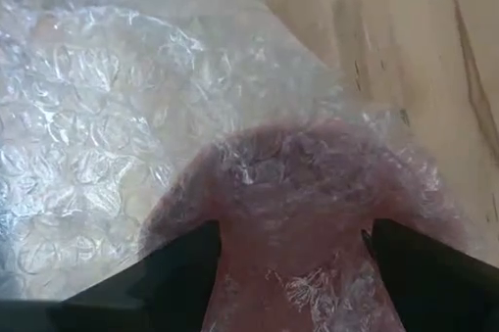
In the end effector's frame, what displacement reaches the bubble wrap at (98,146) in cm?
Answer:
left 10.3 cm, then up 1.0 cm, then forward 7.4 cm
